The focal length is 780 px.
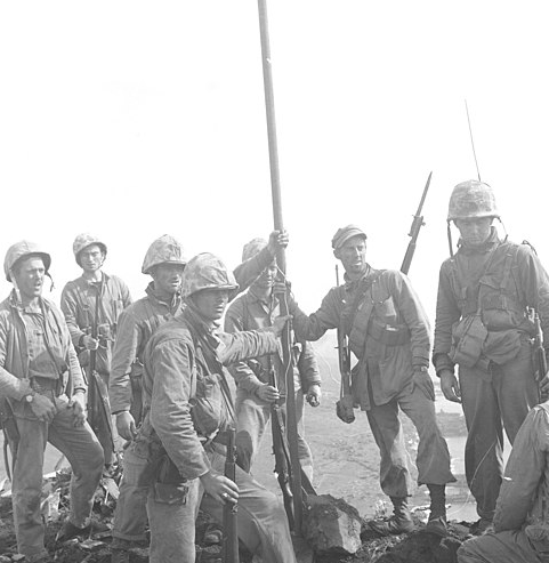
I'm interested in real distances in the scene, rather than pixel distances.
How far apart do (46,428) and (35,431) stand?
87mm

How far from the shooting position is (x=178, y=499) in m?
5.15

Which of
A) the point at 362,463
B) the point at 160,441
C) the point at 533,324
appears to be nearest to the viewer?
the point at 160,441

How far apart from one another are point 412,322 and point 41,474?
3394 millimetres

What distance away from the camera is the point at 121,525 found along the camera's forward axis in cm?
620

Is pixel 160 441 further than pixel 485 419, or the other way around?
pixel 485 419

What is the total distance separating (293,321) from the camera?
686 centimetres

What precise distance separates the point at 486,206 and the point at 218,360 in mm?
2565

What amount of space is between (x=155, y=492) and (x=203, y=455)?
0.43 metres

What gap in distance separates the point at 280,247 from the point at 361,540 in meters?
2.53

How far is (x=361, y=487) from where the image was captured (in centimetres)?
732

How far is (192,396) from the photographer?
5263 millimetres

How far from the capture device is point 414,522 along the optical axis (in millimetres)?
6629

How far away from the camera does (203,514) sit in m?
7.09

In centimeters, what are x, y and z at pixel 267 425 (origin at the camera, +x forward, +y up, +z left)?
(762, -141, 7)

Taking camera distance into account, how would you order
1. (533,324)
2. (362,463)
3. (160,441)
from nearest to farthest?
(160,441) → (533,324) → (362,463)

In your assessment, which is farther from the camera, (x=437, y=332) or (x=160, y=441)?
(x=437, y=332)

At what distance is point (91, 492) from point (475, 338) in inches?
143

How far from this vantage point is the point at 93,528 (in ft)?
23.3

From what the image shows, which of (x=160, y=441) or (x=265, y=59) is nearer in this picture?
(x=160, y=441)

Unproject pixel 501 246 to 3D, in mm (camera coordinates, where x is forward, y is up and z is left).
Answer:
(6368, 289, -1854)

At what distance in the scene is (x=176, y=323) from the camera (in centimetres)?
534

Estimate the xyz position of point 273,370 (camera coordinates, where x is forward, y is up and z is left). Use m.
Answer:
(6.46, -0.74, 0.01)
